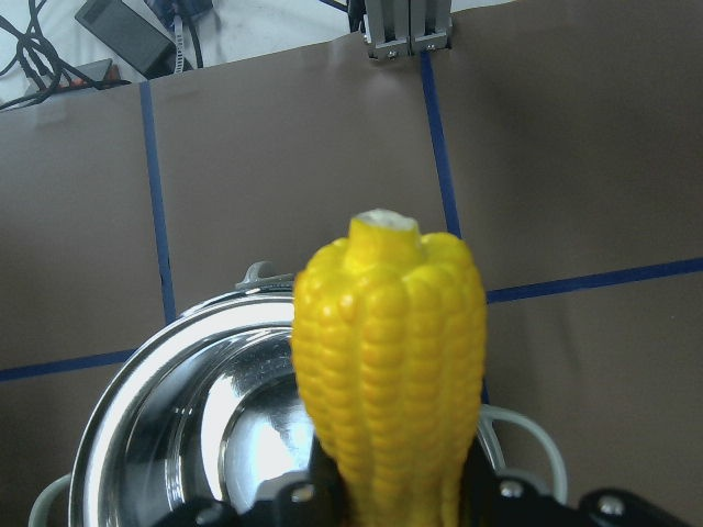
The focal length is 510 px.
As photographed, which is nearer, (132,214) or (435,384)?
(435,384)

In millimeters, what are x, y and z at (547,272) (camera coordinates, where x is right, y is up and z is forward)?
(151, -6, 396)

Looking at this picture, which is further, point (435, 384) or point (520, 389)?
point (520, 389)

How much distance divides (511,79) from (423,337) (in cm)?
36.8

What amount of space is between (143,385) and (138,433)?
3.8 centimetres

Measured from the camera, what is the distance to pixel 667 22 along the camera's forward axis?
403 mm

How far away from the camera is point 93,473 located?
0.293 meters

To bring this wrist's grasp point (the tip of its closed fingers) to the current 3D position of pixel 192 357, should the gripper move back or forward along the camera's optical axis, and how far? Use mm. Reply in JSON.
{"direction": "forward", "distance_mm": 151}

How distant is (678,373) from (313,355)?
37.1 centimetres

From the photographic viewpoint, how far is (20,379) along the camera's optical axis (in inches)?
17.32

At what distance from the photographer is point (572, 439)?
383 mm

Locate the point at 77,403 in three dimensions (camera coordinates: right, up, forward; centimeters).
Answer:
(-23.4, -11.7, 43.2)

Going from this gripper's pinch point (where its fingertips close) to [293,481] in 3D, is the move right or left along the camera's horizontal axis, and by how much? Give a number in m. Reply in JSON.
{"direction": "left", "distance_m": 0.026}

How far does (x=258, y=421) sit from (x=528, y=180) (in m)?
0.279

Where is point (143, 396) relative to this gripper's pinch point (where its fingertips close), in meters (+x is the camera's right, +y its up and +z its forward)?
(-0.137, -0.021, 0.143)

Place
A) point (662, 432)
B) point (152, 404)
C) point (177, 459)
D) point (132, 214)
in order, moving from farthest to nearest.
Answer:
point (132, 214) → point (662, 432) → point (177, 459) → point (152, 404)

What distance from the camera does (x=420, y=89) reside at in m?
0.421

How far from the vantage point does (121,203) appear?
444 millimetres

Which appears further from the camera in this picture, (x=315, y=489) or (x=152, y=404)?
(x=152, y=404)

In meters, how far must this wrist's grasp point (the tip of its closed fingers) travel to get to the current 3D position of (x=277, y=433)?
0.236

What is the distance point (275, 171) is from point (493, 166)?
179mm

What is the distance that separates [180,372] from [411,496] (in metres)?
0.229

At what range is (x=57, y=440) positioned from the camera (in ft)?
1.413

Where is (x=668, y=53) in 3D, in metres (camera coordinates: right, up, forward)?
(0.249, 0.168, 0.400)

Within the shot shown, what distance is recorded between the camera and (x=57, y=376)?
436 mm

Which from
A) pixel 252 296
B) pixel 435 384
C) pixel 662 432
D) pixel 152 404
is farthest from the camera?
pixel 662 432

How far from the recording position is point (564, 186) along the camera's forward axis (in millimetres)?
401
